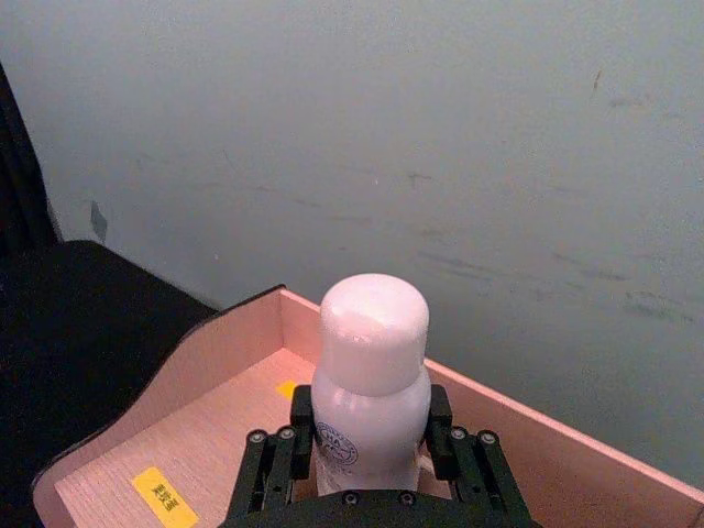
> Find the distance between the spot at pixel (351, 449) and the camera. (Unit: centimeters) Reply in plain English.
Looks like 13.8 centimeters.
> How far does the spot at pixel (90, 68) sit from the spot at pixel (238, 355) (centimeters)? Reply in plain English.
Estimated: 47.5 centimeters.
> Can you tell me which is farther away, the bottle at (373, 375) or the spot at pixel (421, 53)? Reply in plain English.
The spot at pixel (421, 53) sits farther back.
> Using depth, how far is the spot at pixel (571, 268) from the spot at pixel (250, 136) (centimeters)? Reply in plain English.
Best guess: 30.0 centimeters.
